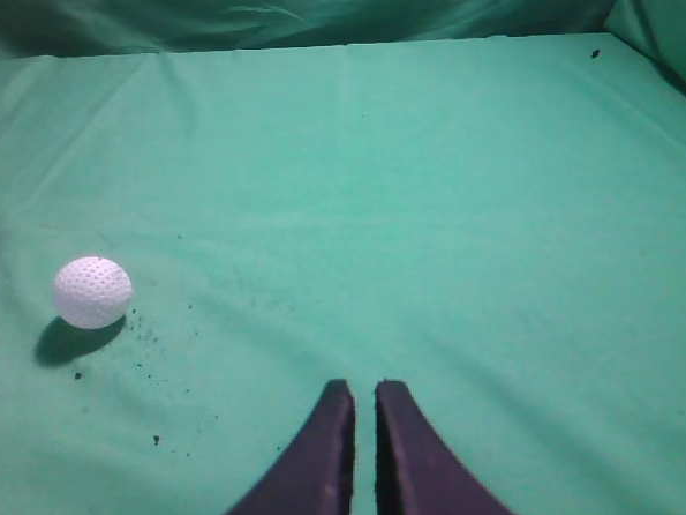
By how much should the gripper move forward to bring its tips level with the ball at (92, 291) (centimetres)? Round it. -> About 16 centimetres.
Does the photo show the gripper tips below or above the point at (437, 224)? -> The gripper tips appear below the point at (437, 224) in the photo.
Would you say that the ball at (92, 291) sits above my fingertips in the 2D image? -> Yes.
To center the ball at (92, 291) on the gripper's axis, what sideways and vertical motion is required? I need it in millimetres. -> Move 134 millimetres to the left and 65 millimetres down.
